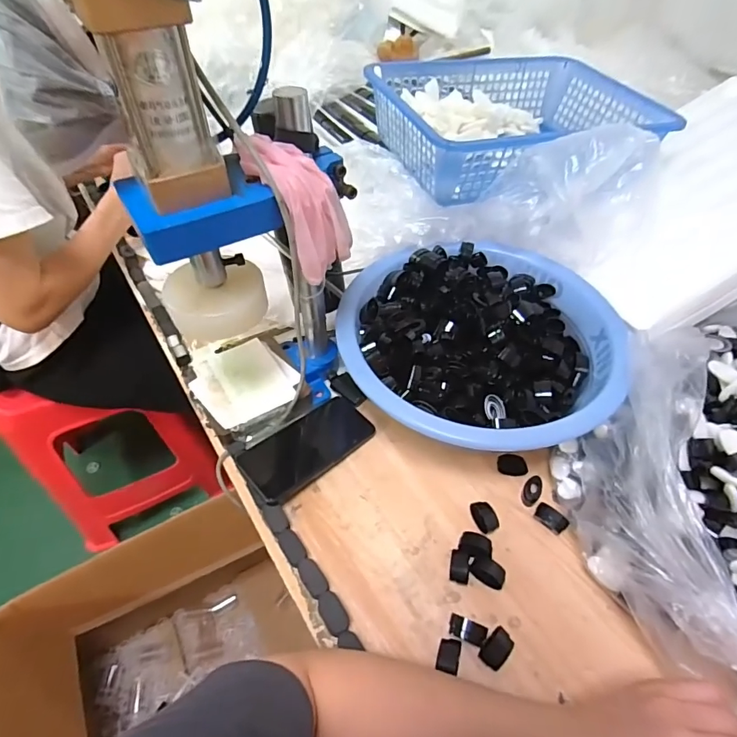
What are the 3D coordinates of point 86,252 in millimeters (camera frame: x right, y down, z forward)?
(-432, -177, 679)

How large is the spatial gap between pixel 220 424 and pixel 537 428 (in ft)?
1.189

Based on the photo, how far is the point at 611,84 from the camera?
73.2 cm

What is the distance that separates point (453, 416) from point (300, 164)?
29.4 centimetres

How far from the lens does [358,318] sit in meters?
0.559

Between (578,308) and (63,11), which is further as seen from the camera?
(578,308)

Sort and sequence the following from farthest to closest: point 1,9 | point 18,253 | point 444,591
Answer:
1. point 18,253
2. point 444,591
3. point 1,9

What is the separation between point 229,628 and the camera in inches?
40.87

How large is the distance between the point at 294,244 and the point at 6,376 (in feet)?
2.294

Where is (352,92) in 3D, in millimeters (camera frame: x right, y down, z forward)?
(-36, -615, 988)

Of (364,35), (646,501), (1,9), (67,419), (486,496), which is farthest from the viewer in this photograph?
(364,35)

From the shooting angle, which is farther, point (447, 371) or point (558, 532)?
point (447, 371)

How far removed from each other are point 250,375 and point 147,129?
12.69 inches

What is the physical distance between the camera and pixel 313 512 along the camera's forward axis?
0.501 meters

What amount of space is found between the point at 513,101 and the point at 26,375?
1.009 metres

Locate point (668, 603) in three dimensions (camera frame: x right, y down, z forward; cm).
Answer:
(23.4, 18.2, 34.5)

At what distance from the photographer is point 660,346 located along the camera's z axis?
492mm

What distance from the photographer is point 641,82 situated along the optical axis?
866 mm

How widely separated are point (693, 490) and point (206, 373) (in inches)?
22.44

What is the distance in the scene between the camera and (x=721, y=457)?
44.3cm

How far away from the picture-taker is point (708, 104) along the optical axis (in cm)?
76.8

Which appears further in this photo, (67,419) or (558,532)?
(67,419)

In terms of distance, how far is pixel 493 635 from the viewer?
41.2 cm
